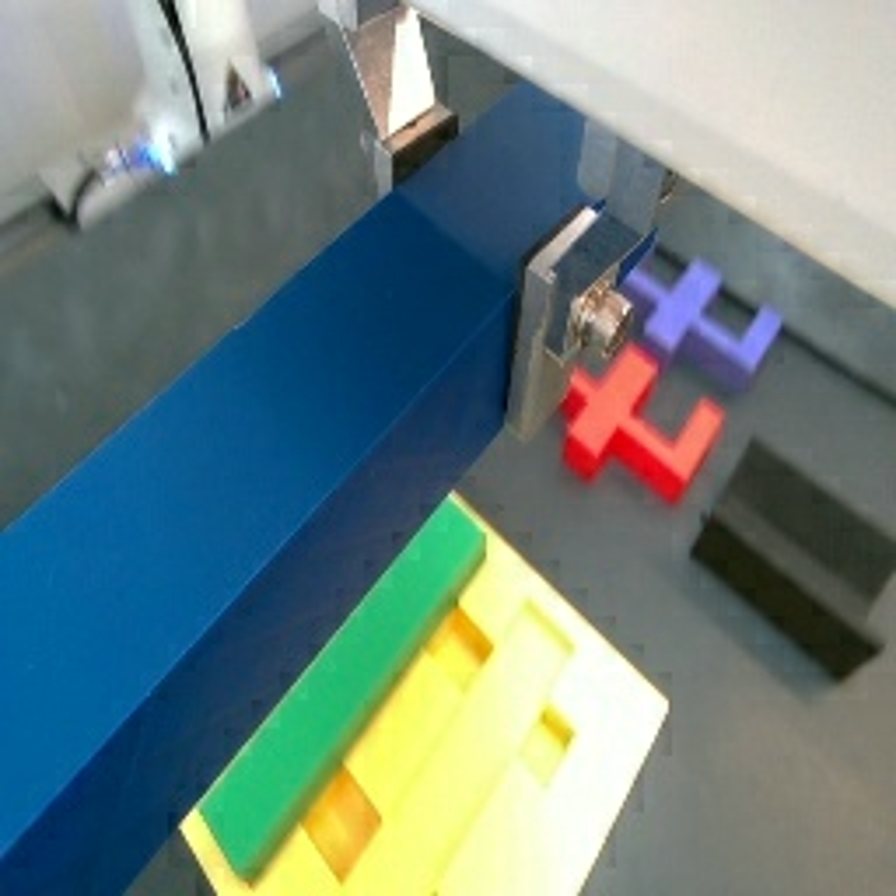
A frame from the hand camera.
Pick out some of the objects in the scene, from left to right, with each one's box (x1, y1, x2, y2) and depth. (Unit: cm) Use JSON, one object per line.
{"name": "yellow puzzle board", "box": [182, 508, 668, 896], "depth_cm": 32.6}
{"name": "green rectangular block", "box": [200, 500, 486, 878], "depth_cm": 29.8}
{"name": "red plastic puzzle piece", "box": [564, 346, 724, 500], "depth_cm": 46.4}
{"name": "purple plastic puzzle piece", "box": [623, 259, 780, 392], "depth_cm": 51.3}
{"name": "black plastic block", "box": [693, 441, 896, 679], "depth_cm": 43.3}

